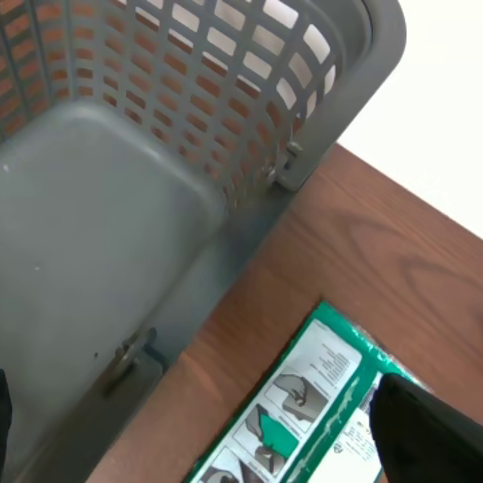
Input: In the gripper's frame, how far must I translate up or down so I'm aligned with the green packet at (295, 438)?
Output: Shift 262 mm down.
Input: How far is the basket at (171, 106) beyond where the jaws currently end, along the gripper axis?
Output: 346 mm more.
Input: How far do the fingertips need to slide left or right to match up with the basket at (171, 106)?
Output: That's 21 mm left.
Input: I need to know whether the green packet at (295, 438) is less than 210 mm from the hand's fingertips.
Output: no
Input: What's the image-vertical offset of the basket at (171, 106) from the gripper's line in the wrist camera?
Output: It's 8 mm up.
